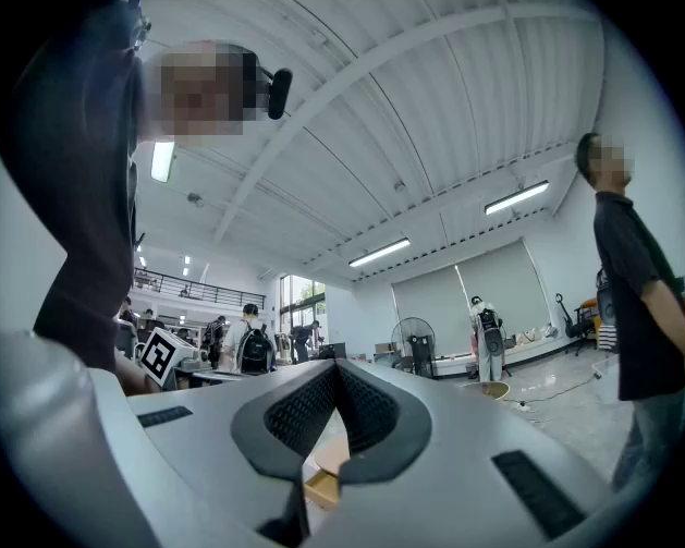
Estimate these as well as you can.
Can you tell how far point (285, 151) is from the camera? Answer in feet. Roughly is fine.
Answer: roughly 5 ft
Is point (437, 207) more distant from the camera than 10 ft?
Answer: nope
Which one is closer to the lens, point (403, 305) or point (429, 162), in this image?
Answer: point (429, 162)
Find the distance between point (265, 151) and the camera. Answer in feet. Roughly is fine.
Answer: roughly 4 ft
What is the distance between the camera and point (435, 201)? Answer in feet. Roughly is fine.
Answer: roughly 7 ft
distance from camera to point (285, 239)? Answer in feet. Roughly is fine.
Answer: roughly 9 ft
Measure point (285, 151) to point (429, 162), straight line. Answer in feet. Roughly is fine.
Answer: roughly 5 ft
